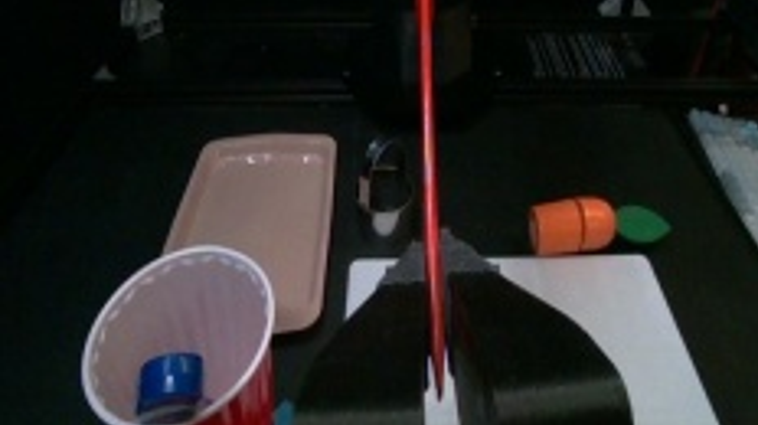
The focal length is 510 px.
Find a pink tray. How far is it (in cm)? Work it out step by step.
Pixel: (263, 201)
Edges: (174, 220), (329, 236)
Size in pixels = √((329 - 174)² + (236 - 220)²) = 156 px
Real size ≈ 14.9 cm
Depth = focal length × real size / size in pixels = 510 × 14.9 / 156 = 48.7 cm
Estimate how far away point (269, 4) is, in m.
0.853
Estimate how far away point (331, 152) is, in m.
0.543
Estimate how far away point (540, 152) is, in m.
0.572
